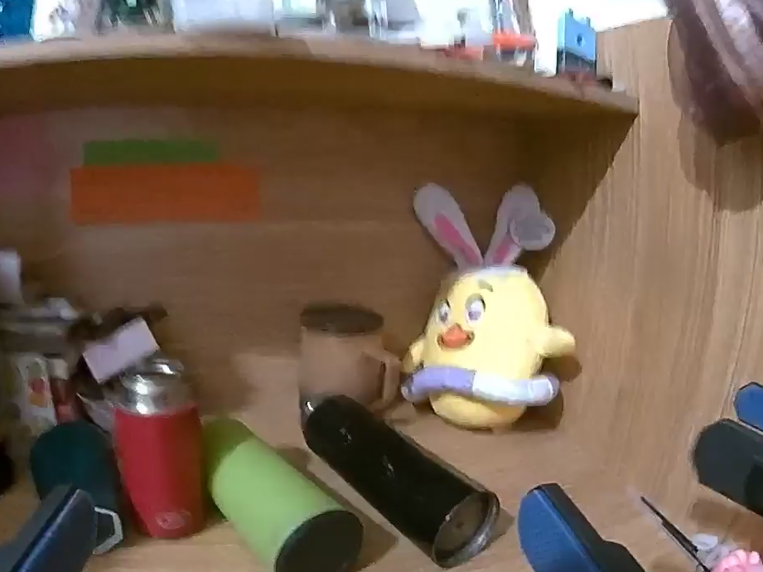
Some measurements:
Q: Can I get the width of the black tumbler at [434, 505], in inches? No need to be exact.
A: 2 in.
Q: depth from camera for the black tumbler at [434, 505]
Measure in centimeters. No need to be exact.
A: 32 cm.
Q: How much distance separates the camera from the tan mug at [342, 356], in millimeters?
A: 514 mm.
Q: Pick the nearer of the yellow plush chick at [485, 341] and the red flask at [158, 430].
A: The red flask.
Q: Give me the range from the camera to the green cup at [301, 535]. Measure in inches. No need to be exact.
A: 11 in.
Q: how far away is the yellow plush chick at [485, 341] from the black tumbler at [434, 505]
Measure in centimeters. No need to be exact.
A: 23 cm.
